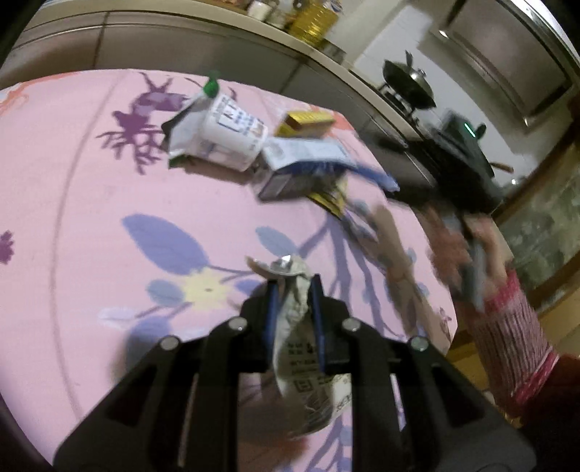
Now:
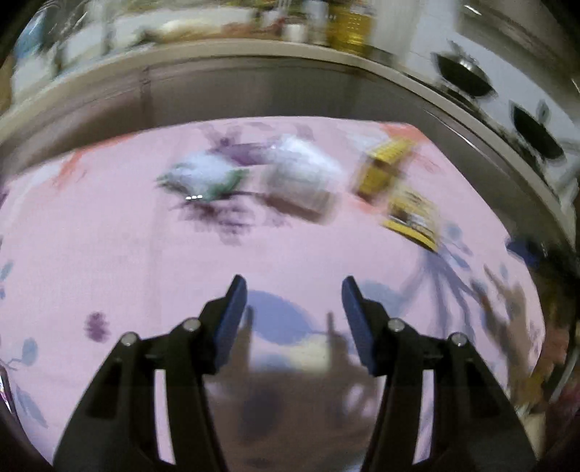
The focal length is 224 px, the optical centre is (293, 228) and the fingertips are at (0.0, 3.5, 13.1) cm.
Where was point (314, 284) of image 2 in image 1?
[215, 222]
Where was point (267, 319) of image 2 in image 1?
[161, 244]
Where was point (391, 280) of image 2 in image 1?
[293, 234]
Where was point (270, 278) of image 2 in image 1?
[172, 208]
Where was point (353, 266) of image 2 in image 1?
[258, 216]
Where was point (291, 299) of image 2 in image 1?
[190, 231]
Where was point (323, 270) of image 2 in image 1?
[226, 212]
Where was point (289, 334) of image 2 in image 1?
[183, 263]
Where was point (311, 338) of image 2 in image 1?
[205, 271]
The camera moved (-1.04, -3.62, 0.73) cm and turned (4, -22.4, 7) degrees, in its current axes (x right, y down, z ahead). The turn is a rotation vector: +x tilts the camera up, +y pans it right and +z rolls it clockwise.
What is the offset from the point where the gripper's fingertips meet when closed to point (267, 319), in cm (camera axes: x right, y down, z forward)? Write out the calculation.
Match in image 1: (161, 244)
Lens distortion: noticeable, but triangulation still works here
Without the rotation = (161, 244) rotated by (-4, 22.4, -7) degrees = (264, 266)
Parallax in y = 266 − 319 = -53 px
Pixels from centre = 266 − 228 = 38 px
Depth = (focal length × move down − pixels from centre × move ahead) ÷ parallax = (224 × (-3.62) − 38 × 0.73) ÷ (-53) = (-810.88 − 27.74) ÷ (-53) = -838.62 ÷ (-53) = 15.8 cm
Right of the camera ≈ -2.0 cm
Down from the camera ≈ 6.8 cm
Offset = (right, down, depth) − fingertips = (-2.0, 6.8, 15.8) − (0.0, 3.5, 13.1) = (-2.0, 3.3, 2.7) cm
Between the fingers? no
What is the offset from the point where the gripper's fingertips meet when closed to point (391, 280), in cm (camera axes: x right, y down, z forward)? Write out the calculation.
Match in image 1: (293, 234)
Lens distortion: too large to triangulate
Estimated depth ≈ 19.4 cm
Right of the camera ≈ 9.3 cm
Down from the camera ≈ 4.9 cm
Offset = (right, down, depth) − fingertips = (9.3, 4.9, 19.4) − (0.0, 3.5, 13.1) = (9.3, 1.4, 6.3) cm
Between the fingers? no
